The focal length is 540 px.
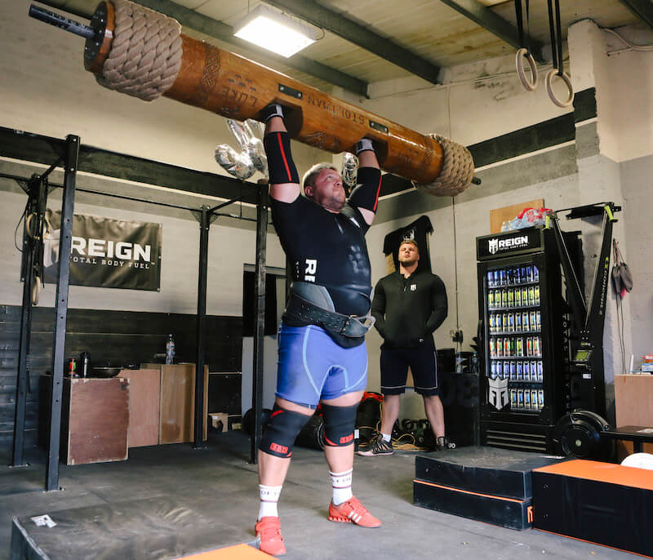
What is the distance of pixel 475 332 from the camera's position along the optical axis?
5516 millimetres

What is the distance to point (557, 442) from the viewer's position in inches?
152

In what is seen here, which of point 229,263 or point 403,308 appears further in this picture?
point 229,263

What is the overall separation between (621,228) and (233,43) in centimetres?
428

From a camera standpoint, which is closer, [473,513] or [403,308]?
[473,513]

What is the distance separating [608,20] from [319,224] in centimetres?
391

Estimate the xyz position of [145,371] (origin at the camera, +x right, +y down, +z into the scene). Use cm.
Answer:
(-179, 91, 536)

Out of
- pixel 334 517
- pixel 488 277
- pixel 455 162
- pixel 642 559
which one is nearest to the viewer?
pixel 642 559

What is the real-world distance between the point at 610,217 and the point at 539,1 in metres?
1.97

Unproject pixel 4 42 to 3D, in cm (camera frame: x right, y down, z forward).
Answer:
(-312, -231, 526)

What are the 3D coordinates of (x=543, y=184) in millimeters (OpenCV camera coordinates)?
(2041, -895, 5109)

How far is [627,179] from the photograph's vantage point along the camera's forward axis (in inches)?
183

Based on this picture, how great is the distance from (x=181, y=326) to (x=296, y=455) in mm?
2289

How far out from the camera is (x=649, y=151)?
4.53m

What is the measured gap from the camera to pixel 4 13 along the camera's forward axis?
5.27m

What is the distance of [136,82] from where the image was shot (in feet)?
6.80

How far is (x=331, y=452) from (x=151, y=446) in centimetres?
331

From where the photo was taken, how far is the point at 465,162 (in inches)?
129

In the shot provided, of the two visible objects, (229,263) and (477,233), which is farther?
(229,263)

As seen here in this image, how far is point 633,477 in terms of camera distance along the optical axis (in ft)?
7.77

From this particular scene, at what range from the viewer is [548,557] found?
2184mm

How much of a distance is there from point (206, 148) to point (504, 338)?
414cm

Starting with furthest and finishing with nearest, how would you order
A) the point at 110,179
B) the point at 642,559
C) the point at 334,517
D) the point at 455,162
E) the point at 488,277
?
the point at 110,179
the point at 488,277
the point at 455,162
the point at 334,517
the point at 642,559
